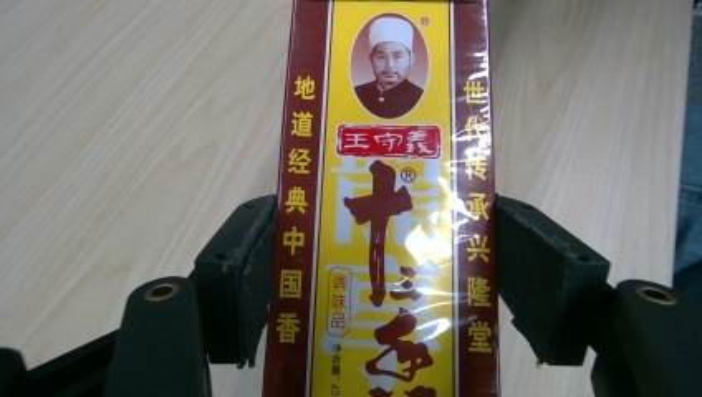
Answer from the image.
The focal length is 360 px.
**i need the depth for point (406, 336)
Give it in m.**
Approximately 0.080 meters.

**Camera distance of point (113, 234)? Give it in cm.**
Approximately 19.5 centimeters.

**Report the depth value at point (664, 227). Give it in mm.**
Approximately 164 millimeters.

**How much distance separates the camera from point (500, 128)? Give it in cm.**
Approximately 19.6 centimeters.

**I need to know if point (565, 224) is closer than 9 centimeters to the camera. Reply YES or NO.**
NO.

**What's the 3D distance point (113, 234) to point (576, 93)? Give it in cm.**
Approximately 26.9 centimeters.

